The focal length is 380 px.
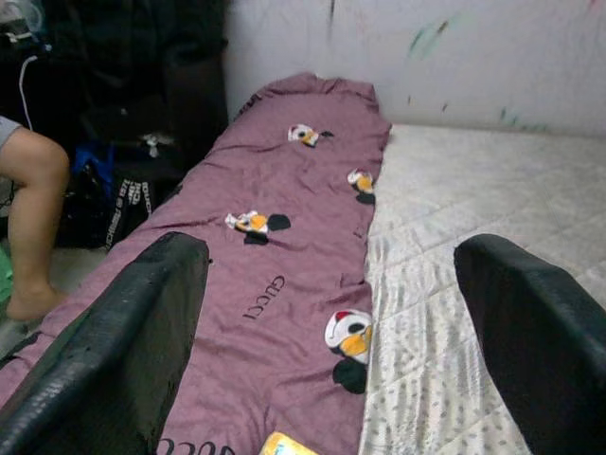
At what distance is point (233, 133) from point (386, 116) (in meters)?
0.526

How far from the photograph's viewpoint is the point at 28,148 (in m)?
0.925

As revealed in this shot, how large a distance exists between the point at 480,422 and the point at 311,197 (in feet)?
1.728

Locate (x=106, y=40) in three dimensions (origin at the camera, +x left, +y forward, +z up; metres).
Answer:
(0.492, 0.976, 0.463)

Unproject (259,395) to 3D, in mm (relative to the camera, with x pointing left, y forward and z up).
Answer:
(49, 450, -199)

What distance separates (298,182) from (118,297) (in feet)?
2.740

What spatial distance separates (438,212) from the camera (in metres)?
0.832

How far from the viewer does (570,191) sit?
901 millimetres

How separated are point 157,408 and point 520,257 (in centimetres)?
7.8

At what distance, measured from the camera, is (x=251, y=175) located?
93.4 cm

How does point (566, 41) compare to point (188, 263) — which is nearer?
point (188, 263)

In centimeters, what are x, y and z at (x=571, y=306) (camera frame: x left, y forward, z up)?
(-4.6, 6.5, -1.4)

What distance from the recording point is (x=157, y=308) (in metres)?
0.069

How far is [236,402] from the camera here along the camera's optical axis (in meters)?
0.426

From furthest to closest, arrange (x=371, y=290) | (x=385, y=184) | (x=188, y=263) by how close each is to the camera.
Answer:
(x=385, y=184) > (x=371, y=290) > (x=188, y=263)

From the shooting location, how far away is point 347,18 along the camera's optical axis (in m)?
1.179

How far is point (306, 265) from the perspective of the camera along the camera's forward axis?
2.168ft

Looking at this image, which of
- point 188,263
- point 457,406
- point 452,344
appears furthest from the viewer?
point 452,344

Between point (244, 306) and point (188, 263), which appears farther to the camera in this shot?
point (244, 306)

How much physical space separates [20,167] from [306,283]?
2.553 feet

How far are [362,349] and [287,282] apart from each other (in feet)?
0.548

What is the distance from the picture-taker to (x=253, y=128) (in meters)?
1.110

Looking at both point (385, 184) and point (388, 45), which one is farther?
point (388, 45)
